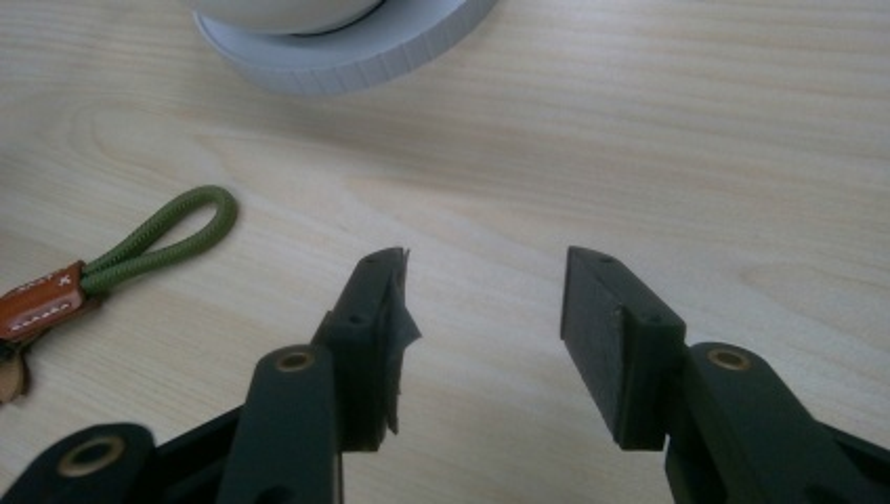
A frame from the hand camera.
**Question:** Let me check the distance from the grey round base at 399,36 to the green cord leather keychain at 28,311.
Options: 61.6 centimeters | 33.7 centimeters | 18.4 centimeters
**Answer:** 18.4 centimeters

